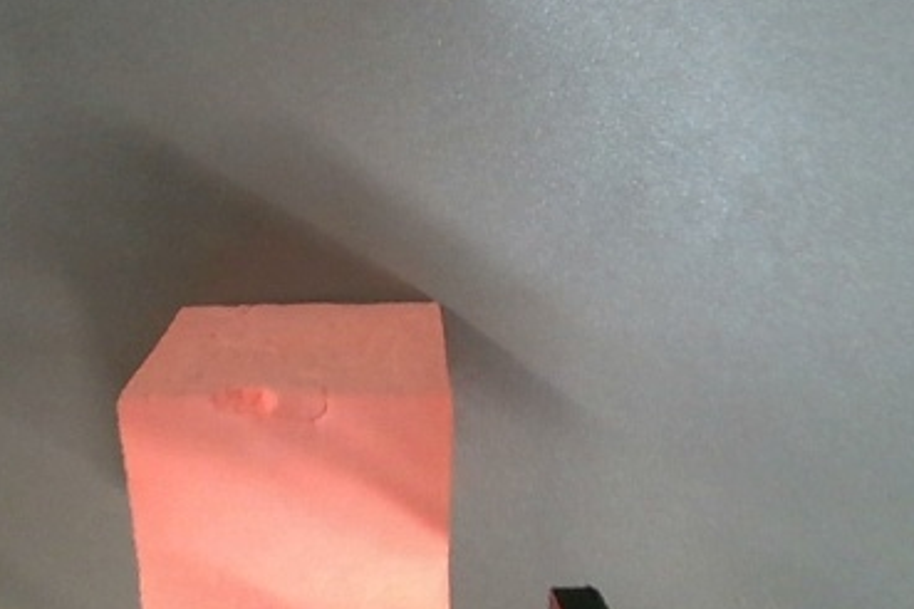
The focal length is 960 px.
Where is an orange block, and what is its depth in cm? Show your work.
Location: (286, 431)
Edges: (130, 487), (449, 487)
Apparent size = 449 - 130 = 319 px
Real size ≈ 6.0 cm
Distance = focal length * real size / apparent size = 960 * 6.0 / 319 = 18.1 cm
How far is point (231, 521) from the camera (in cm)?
18.1
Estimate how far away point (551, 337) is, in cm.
22.7
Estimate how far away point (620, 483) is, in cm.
23.5
